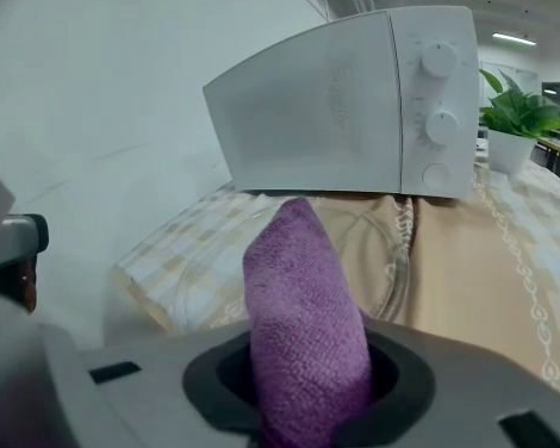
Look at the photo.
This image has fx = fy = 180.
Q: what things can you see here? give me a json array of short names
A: ["microwave", "purple cloth", "clear round glass plate", "tablecloth", "potted plant", "table", "wall", "gripper", "ceiling light"]
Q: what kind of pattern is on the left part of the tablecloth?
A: it has a checkered pattern in pale colors.
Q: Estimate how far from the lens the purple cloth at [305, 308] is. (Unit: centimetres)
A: 6.7 cm.
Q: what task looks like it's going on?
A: probably wiping a glass plate with a cloth
